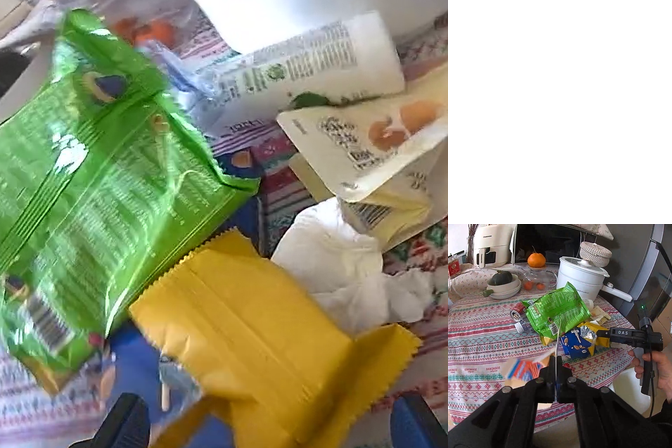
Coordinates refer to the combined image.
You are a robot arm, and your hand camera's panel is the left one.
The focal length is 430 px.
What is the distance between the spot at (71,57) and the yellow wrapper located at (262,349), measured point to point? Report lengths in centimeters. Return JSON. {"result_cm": 15.5}
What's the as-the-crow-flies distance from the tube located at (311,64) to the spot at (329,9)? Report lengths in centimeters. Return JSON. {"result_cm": 4.4}
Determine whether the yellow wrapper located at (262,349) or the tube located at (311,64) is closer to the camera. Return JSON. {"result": "yellow wrapper"}
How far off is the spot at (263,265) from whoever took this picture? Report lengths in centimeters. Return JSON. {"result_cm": 15.1}
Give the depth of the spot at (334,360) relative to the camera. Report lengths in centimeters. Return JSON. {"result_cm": 11.6}
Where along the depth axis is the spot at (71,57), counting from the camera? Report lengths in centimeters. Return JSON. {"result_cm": 18.4}
